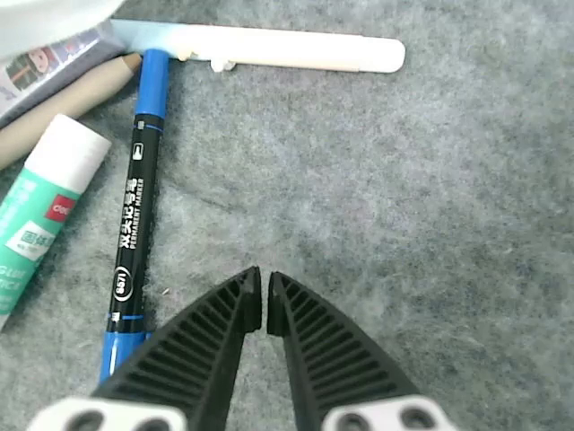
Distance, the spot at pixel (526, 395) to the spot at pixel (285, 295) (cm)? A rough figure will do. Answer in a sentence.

The real-world distance between the spot at pixel (526, 395) and the spot at pixel (285, 295) is approximately 9 centimeters.

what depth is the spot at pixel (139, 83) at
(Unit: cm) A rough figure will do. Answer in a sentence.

The spot at pixel (139, 83) is at a depth of 16 centimeters.

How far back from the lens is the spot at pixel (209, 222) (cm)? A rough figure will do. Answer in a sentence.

The spot at pixel (209, 222) sits 15 centimeters from the camera.

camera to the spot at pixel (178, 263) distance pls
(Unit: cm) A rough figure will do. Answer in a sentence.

The distance between the lens and the spot at pixel (178, 263) is 15 centimeters.

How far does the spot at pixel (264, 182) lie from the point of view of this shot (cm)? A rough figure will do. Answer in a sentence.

The estimated depth of the spot at pixel (264, 182) from the camera is 15 centimeters.

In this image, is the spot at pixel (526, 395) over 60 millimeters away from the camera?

Yes

